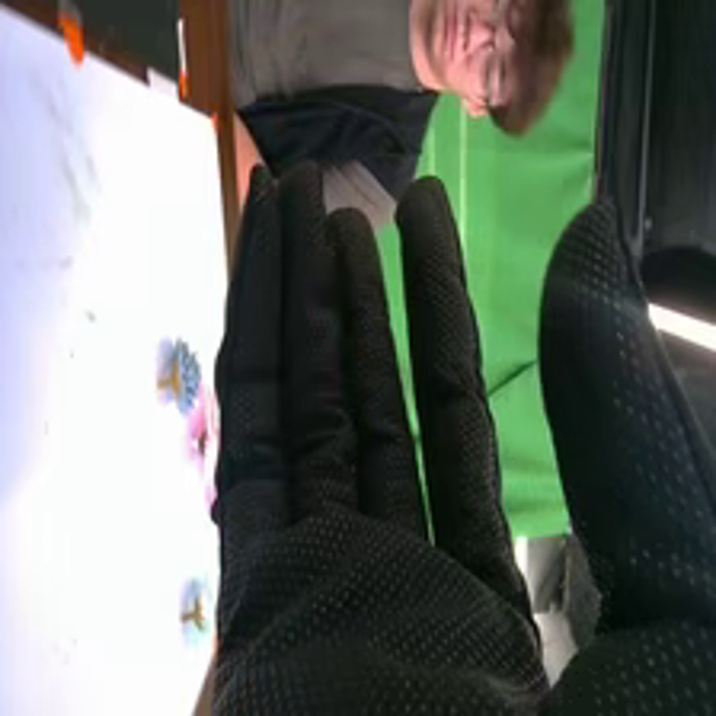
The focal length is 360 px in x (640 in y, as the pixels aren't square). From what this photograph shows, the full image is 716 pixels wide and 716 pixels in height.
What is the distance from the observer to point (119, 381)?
225 mm

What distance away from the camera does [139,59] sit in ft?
0.83

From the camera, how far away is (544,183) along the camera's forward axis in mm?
1188

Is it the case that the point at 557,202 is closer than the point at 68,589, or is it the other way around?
the point at 68,589

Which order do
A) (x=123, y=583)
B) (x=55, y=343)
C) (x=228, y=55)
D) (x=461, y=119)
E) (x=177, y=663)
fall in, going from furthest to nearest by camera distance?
(x=461, y=119), (x=228, y=55), (x=177, y=663), (x=123, y=583), (x=55, y=343)

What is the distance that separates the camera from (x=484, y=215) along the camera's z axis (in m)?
1.21

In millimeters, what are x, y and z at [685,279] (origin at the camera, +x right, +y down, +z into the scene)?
(1427, -188, 1576)

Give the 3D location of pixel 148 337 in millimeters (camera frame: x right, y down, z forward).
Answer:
(-152, -7, 256)

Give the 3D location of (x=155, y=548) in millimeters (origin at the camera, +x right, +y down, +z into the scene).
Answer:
(-148, 78, 258)

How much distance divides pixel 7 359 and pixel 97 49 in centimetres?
11.8

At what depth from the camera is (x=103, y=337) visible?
8.39 inches

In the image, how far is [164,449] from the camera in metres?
0.27

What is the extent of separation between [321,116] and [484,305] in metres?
0.70

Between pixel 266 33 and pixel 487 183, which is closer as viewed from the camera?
pixel 266 33

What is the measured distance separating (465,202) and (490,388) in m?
0.37

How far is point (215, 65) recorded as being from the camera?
0.39 meters

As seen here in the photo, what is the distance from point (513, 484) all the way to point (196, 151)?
121.3 cm

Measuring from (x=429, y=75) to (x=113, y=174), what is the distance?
0.75 meters

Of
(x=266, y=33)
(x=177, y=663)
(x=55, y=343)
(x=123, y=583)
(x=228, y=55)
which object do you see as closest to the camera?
(x=55, y=343)

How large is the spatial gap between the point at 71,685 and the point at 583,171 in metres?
1.40

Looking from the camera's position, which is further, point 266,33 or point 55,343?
point 266,33

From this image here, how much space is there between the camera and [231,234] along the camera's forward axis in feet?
1.38

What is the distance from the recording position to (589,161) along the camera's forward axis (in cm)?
117.4
